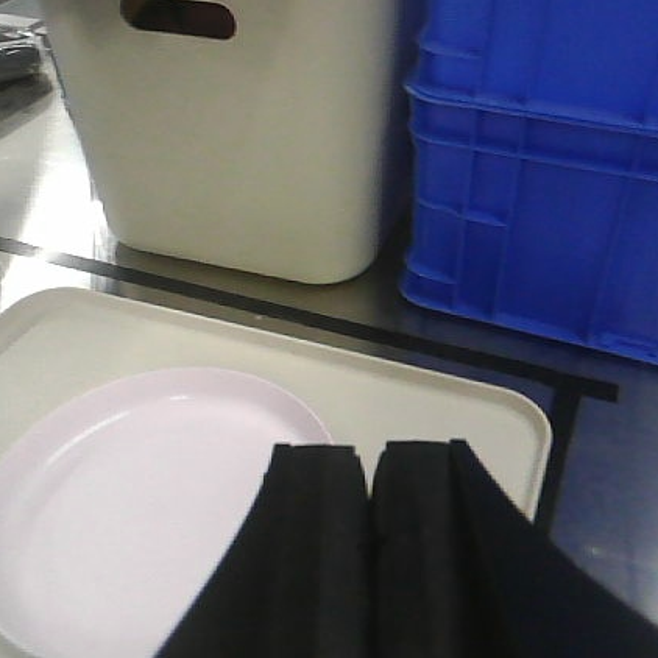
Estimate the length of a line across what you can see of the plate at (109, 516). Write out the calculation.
Physical span ≈ 17.7 cm
Opposite edges: (8, 640), (230, 371)
Span in the image = sqrt((230 - 8)^2 + (640 - 371)^2) = 349 px
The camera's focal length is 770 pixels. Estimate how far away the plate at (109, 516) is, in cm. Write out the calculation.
Depth = focal length * physical span / span in the image = 770 * 17.7 / 349 = 39.1 cm
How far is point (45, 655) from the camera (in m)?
0.332
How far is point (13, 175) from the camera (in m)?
0.713
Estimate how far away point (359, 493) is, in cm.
10.0
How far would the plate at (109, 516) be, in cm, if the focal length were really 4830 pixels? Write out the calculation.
Depth = focal length * physical span / span in the image = 4830 * 17.7 / 349 = 245.0 cm
